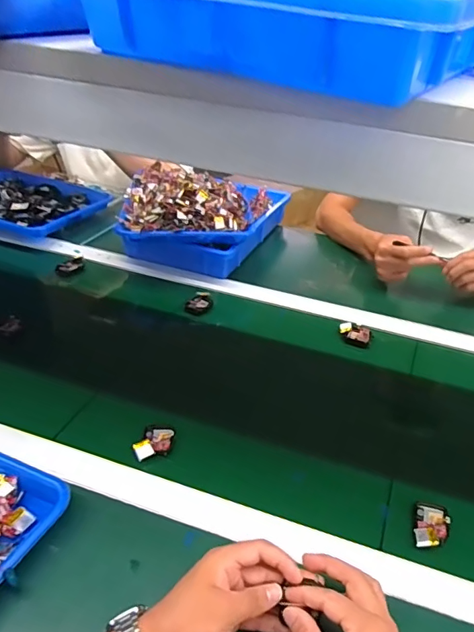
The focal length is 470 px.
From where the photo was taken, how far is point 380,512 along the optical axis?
48.8 cm

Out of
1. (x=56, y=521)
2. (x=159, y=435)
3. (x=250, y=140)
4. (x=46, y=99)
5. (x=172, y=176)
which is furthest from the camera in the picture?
(x=172, y=176)

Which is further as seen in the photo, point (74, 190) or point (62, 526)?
point (74, 190)

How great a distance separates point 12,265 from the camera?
113.1cm

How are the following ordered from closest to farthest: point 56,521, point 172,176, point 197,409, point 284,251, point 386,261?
point 56,521, point 386,261, point 172,176, point 284,251, point 197,409

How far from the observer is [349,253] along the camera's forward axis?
985 mm

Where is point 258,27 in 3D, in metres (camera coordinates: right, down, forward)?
(0.012, -0.134, 0.230)

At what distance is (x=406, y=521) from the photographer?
1.554 feet

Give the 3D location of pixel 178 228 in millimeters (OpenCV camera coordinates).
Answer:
(-95, -148, 844)

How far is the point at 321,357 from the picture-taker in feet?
4.385

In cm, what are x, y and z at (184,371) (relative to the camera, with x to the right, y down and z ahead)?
(-13.6, 16.0, 130.3)

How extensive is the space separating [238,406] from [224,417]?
5.3cm

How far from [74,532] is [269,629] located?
0.221m

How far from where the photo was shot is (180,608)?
0.354 m

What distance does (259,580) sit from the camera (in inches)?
15.26

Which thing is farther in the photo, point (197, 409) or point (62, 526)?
point (197, 409)

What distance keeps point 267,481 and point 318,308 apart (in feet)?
1.297

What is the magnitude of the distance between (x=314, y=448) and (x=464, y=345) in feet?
2.320

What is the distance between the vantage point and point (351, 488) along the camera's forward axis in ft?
1.690

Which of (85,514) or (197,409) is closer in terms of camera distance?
(85,514)

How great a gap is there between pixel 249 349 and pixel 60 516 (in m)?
0.883

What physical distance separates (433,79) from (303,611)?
1.265 feet

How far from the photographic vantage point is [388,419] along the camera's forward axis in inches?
45.96
